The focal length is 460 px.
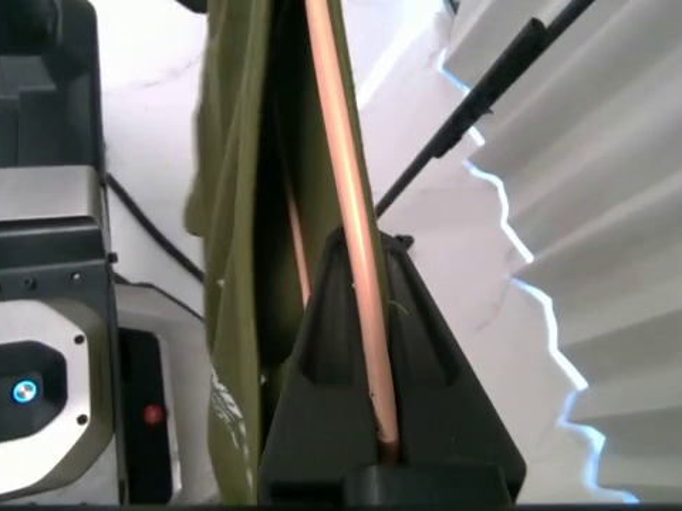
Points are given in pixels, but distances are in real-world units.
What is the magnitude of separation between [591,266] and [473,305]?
1.044ft

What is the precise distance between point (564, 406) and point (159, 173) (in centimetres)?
124.8

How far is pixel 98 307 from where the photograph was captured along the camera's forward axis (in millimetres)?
375

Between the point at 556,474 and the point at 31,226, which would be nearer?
the point at 31,226

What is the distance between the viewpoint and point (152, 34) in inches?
50.15

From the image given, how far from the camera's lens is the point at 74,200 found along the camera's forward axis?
1.222 feet

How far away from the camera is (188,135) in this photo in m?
1.206

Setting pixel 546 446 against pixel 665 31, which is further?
pixel 546 446

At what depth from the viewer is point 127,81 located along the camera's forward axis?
119.0 cm

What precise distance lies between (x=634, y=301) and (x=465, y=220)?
494 millimetres

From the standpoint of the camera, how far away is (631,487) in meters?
1.133

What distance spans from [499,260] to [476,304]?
7.08 inches

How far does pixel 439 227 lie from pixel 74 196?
1.138 meters

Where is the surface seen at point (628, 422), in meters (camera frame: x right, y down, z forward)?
(0.702, 0.408, 1.138)

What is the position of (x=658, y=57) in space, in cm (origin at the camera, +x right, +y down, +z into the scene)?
(71.7, -44.8, 105.4)

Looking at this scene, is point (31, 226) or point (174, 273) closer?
point (31, 226)

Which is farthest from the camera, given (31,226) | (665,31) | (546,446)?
(546,446)

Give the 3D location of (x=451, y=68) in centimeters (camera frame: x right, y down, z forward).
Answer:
(39.3, -66.8, 165.3)

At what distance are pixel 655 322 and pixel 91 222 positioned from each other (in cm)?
119.5

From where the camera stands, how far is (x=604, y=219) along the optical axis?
1186 millimetres

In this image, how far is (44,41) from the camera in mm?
409

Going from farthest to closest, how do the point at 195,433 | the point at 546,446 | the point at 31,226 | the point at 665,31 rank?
the point at 546,446 > the point at 665,31 > the point at 195,433 > the point at 31,226

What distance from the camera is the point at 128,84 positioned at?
1188 mm
